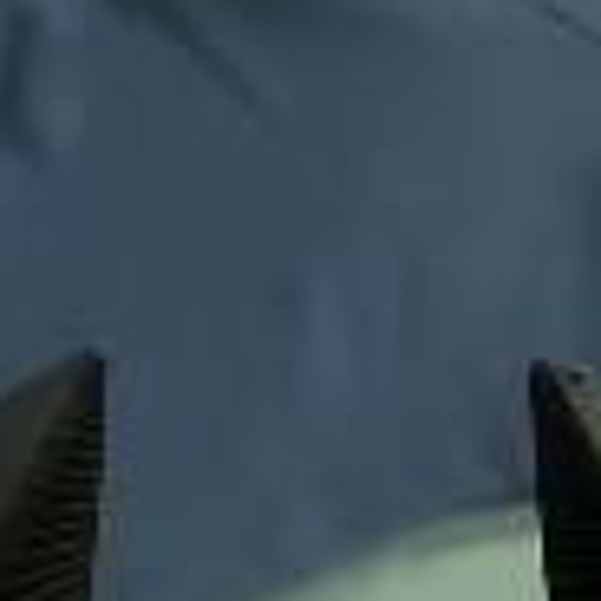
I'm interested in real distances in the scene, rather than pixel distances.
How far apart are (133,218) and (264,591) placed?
88mm

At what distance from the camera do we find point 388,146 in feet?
1.219

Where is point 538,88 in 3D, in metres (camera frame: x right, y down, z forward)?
(0.061, -0.054, 0.395)

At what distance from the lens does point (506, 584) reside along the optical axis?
0.389 m

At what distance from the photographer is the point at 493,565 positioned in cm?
38.7

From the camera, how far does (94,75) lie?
0.332 meters

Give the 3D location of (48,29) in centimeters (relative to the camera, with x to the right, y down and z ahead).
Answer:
(-5.3, -5.7, 32.7)

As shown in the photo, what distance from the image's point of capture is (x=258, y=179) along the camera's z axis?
0.353m

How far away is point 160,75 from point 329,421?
3.48 inches

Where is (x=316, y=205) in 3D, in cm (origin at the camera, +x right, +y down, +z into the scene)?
(0.4, -2.2, 36.1)

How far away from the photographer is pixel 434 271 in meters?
0.378

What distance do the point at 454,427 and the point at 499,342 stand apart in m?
0.025

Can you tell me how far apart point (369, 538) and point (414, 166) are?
88mm

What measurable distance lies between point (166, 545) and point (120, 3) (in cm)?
11.7

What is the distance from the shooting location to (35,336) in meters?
0.326

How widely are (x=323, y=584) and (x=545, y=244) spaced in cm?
10.3

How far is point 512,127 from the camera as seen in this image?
39.1 centimetres

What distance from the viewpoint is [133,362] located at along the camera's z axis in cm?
33.7
